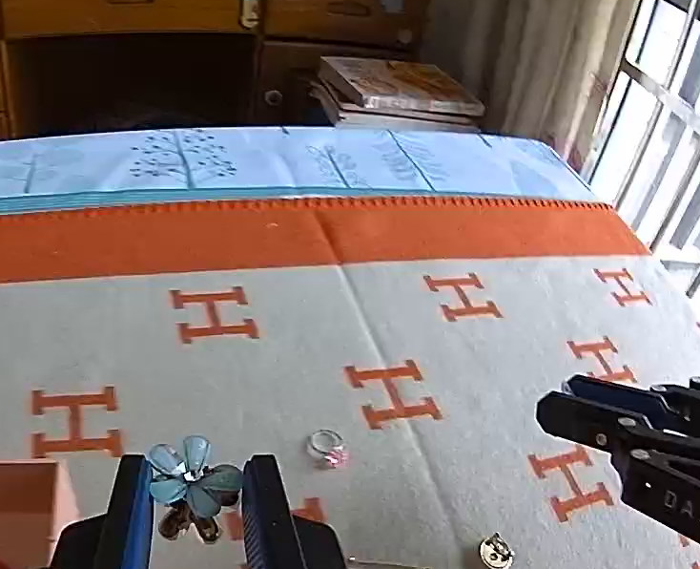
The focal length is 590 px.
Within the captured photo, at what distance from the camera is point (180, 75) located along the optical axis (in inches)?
46.78

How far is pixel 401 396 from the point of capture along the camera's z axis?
0.33 metres

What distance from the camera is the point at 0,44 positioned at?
888mm

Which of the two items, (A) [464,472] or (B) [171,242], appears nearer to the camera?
(A) [464,472]

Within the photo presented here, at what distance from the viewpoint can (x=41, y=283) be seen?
328 mm

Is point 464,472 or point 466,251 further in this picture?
point 466,251

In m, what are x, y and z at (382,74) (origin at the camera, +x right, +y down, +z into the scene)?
(0.071, -0.358, 0.975)

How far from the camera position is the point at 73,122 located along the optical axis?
1.25 meters

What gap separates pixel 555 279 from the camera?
1.487 ft

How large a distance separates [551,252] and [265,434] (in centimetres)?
30.6

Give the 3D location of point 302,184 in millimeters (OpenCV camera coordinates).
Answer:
(-36, -80, 470)

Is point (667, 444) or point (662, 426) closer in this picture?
point (667, 444)

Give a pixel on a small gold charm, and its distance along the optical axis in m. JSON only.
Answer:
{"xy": [495, 550], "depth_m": 0.267}

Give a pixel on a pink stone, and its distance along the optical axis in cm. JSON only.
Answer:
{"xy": [327, 447], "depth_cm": 29.2}

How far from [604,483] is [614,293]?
0.632 ft

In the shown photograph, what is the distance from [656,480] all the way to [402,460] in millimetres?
152

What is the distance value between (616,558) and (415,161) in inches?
14.89

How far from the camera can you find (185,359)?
0.31 meters

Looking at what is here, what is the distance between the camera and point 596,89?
785 mm
